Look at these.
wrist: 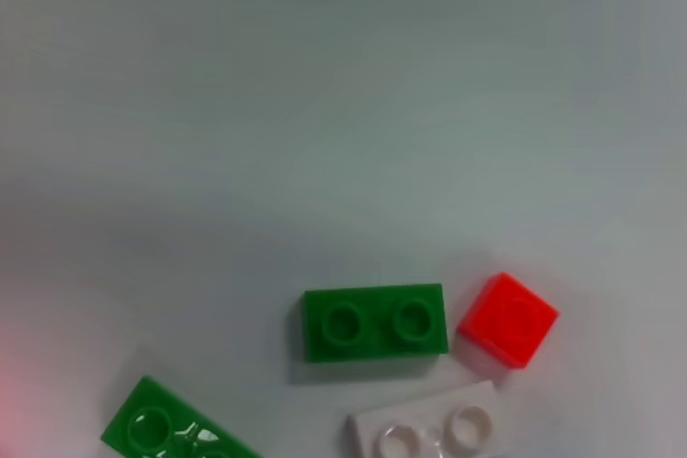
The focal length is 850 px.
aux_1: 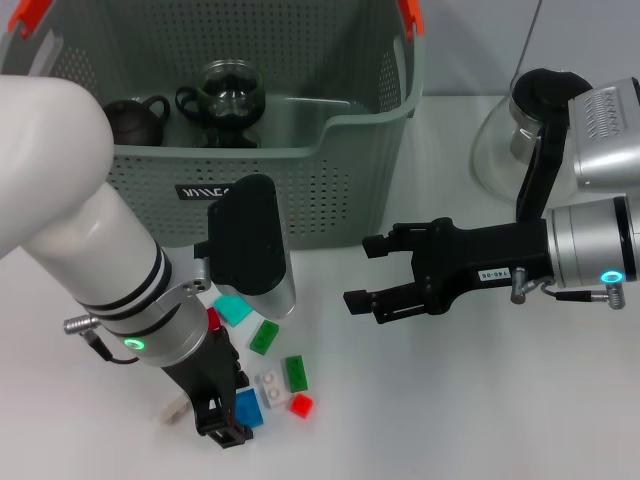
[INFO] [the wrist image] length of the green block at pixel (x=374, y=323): 3 cm
